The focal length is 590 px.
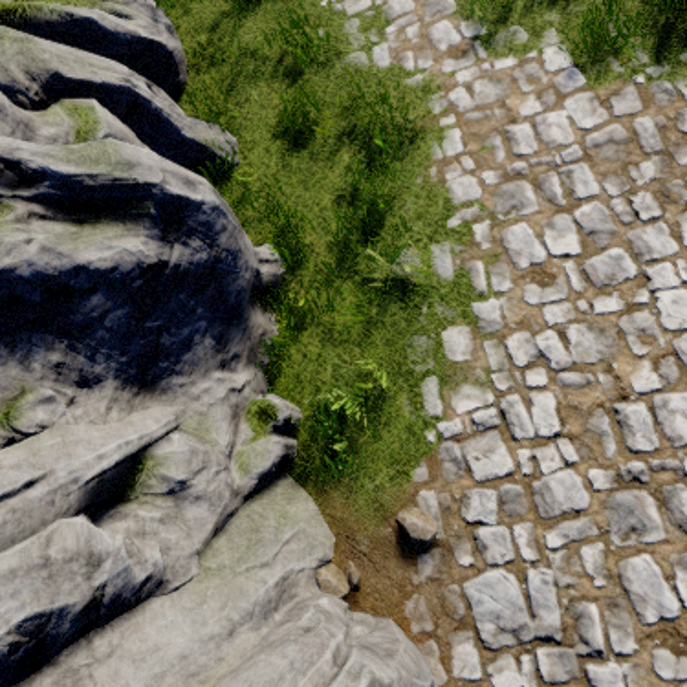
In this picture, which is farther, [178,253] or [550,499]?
[550,499]

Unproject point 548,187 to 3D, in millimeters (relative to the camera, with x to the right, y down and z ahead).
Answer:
(1922, -1491, 5513)

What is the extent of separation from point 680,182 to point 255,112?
14.9 ft

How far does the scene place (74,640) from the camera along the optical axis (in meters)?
3.50

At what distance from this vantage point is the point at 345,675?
12.3ft

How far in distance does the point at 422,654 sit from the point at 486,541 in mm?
957

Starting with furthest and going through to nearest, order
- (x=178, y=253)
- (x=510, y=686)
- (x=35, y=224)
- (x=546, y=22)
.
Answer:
(x=546, y=22) → (x=510, y=686) → (x=178, y=253) → (x=35, y=224)

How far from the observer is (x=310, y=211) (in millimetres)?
6085

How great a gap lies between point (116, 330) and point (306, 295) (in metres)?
2.14

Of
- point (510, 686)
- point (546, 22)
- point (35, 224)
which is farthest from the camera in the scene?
point (546, 22)

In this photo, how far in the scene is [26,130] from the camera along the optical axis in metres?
4.61

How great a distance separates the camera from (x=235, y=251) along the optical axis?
183 inches

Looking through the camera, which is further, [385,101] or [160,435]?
[385,101]

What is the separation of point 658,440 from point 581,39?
149 inches

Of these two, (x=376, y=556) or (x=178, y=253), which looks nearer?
(x=178, y=253)

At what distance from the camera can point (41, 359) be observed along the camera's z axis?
3.77 meters

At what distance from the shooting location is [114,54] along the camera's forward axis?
626 cm

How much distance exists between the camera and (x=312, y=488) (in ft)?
17.2

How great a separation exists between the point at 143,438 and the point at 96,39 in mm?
4743

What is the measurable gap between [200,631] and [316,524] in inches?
51.8

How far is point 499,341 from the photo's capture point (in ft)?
17.5

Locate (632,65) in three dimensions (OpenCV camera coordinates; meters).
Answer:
(2.81, -2.72, 5.55)

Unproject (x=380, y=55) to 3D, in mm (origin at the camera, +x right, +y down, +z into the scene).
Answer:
(430, -3388, 6492)
